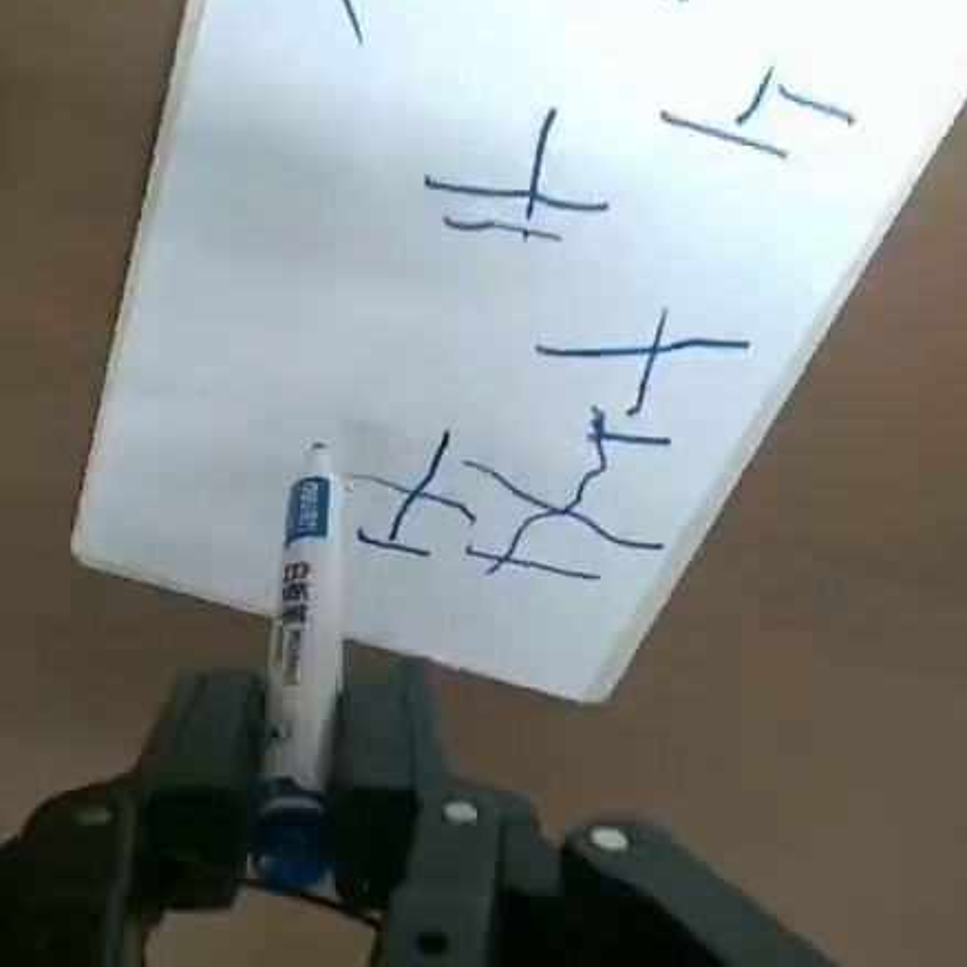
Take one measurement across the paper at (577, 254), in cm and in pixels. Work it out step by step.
True size ≈ 21.9 cm
Opposite edges: (158, 161), (833, 312)
Apparent size = sqrt((833 - 158)^2 + (312 - 161)^2) = 692 px
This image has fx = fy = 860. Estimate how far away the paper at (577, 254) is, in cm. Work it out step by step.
Distance = focal length * true size / apparent size = 860 * 21.9 / 692 = 27.2 cm
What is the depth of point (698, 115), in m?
0.25
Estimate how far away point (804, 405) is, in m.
0.29
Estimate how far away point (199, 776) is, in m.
0.11
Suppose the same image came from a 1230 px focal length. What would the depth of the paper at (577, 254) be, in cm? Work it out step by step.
Distance = focal length * true size / apparent size = 1230 * 21.9 / 692 = 38.9 cm
